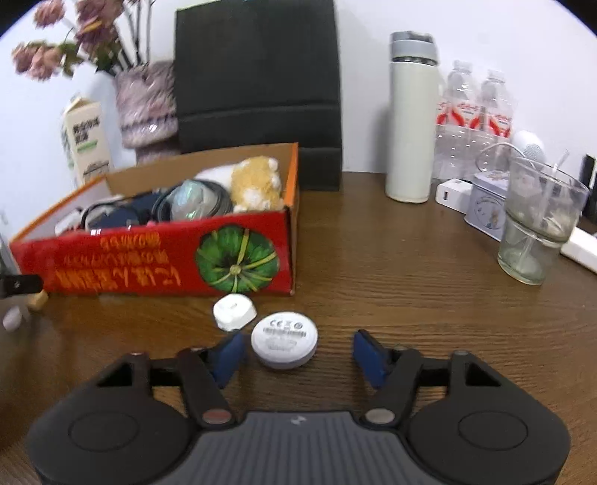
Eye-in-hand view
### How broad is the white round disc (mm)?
41

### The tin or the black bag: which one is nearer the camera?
tin

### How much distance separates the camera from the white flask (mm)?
292

